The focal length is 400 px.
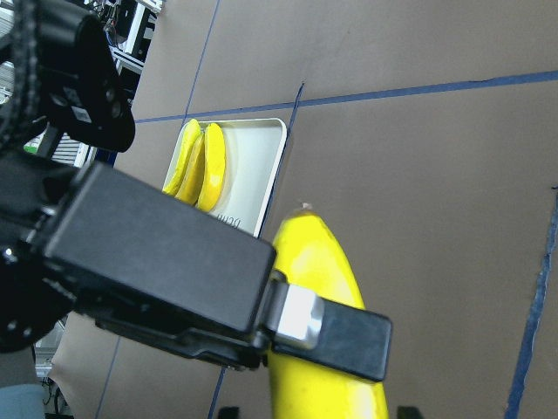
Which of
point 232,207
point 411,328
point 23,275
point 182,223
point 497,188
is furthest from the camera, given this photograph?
point 232,207

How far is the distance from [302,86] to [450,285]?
40.5 cm

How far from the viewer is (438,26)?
49.9cm

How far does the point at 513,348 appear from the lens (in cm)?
35.6

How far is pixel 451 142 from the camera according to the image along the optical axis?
449 millimetres

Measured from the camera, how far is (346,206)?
1.761ft

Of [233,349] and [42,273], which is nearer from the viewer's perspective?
[42,273]

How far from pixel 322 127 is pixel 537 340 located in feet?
1.269

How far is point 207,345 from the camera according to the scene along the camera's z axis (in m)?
0.138

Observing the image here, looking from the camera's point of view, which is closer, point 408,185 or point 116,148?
point 116,148

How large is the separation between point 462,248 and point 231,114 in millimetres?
548

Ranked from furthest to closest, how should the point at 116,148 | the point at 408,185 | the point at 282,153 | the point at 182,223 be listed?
1. the point at 282,153
2. the point at 408,185
3. the point at 116,148
4. the point at 182,223

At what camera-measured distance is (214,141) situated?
78.1 centimetres

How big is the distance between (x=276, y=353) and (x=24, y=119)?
0.362 ft

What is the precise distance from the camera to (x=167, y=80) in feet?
3.638

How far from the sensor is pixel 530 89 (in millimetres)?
400

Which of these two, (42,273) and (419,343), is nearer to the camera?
(42,273)

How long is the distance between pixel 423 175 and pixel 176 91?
77.5 cm

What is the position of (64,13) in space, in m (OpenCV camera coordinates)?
(-0.076, -0.068, 0.141)

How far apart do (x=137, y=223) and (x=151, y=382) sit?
0.791 m

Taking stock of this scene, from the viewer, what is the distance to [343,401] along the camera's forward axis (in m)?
0.125

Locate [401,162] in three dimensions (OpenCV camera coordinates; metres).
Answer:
(0.148, -0.055, 0.490)

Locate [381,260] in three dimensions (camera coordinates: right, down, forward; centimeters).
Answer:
(12.0, 6.2, 47.7)
